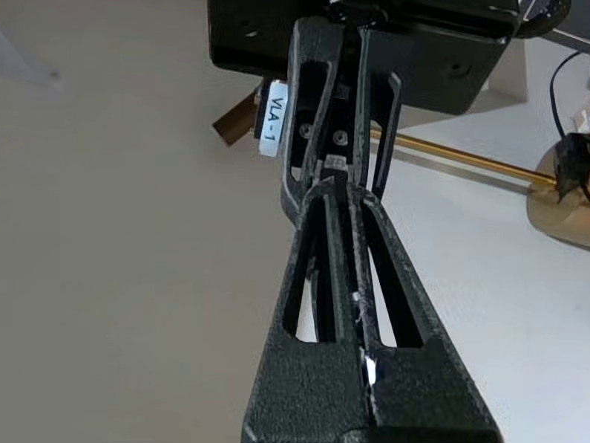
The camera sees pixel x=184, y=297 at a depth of 45.9 centimetres.
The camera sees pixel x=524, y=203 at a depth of 63.1 centimetres.
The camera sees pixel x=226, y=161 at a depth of 55.9 centimetres.
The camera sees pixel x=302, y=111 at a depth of 15.9 centimetres.
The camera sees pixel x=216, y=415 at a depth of 40.8 centimetres.
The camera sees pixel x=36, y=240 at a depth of 45.9 centimetres.
